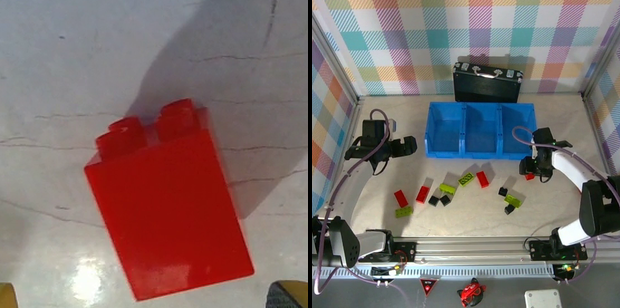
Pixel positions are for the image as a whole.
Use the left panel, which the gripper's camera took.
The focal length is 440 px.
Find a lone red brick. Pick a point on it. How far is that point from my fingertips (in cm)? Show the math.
Where the fingertips would meet: pixel (142, 306), depth: about 9.3 cm
Lone red brick: pixel (169, 207), depth: about 10.9 cm
Ahead = object depth - fingertip depth = 10.9 - 9.3 = 1.6 cm
Right of the fingertips: about 0.7 cm
Down from the fingertips: about -1.9 cm
Total distance = sqrt(ahead^2 + right^2 + down^2) = sqrt(1.6^2 + 0.7^2 + (-1.9)^2) = 2.6 cm
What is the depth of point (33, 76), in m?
0.14
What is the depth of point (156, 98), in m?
0.13
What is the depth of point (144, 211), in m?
0.11
